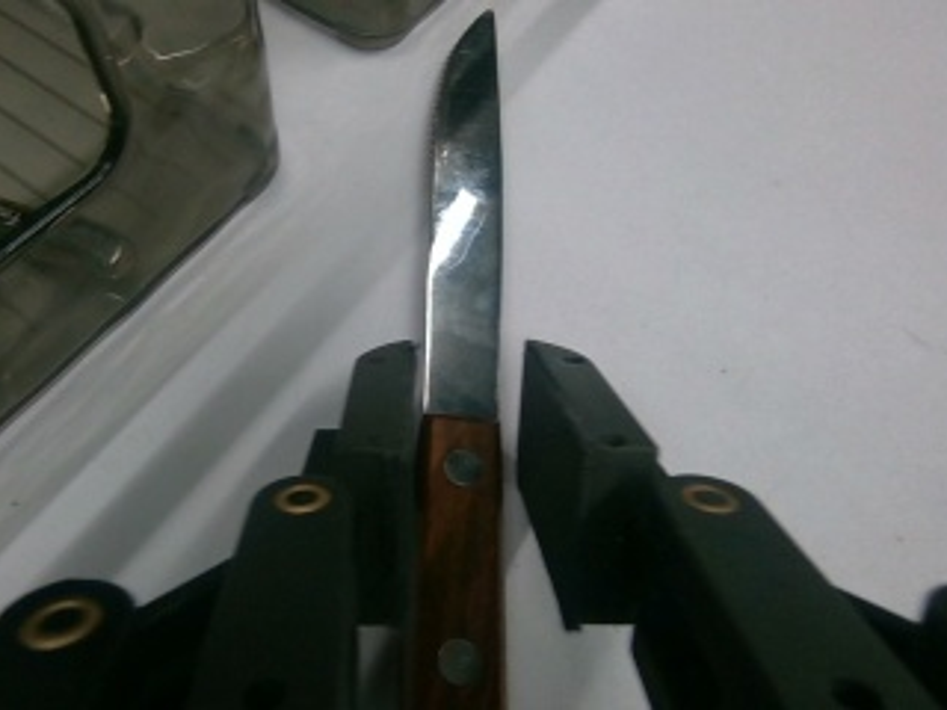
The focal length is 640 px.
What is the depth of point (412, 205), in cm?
13.3
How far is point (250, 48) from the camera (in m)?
0.11
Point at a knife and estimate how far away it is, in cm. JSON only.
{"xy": [457, 602], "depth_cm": 8.0}
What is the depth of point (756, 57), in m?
0.16
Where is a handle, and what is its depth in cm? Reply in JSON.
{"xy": [457, 673], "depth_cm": 7.6}
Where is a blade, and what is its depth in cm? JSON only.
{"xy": [466, 252], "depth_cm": 11.2}
